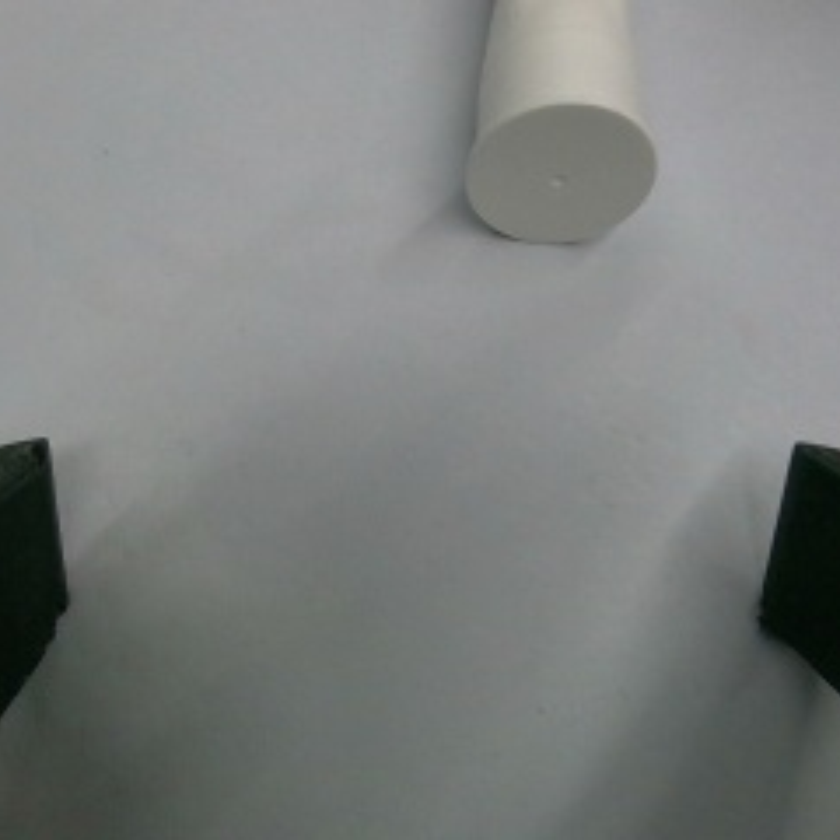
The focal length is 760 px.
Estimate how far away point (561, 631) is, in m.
0.10
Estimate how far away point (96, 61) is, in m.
0.14
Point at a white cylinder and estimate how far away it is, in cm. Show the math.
Position in the image: (561, 173)
Edge pixels: (481, 120), (638, 120)
Apparent size = 638 - 481 = 157 px
Physical size: about 2.1 cm
Distance = focal length * physical size / apparent size = 760 * 2.1 / 157 = 10.2 cm
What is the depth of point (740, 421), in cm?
11.1
